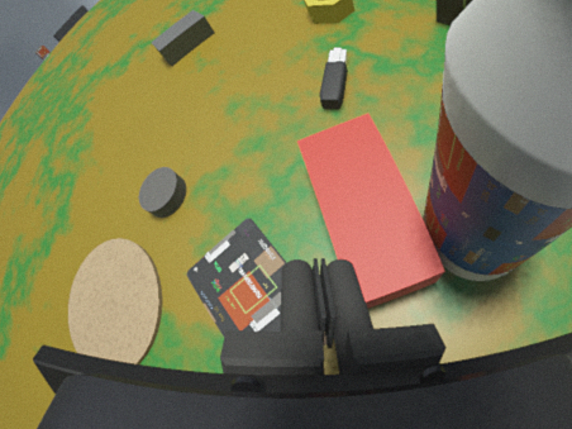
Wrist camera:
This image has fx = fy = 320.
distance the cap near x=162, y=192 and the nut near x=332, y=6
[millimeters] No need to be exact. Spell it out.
One hundred ninety-six millimetres.

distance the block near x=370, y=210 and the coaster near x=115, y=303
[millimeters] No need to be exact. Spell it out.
One hundred seventy-seven millimetres.

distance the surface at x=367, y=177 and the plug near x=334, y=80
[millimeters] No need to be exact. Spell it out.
Eighty-five millimetres.

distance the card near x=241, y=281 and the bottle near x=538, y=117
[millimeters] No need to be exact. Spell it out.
One hundred sixty-one millimetres.

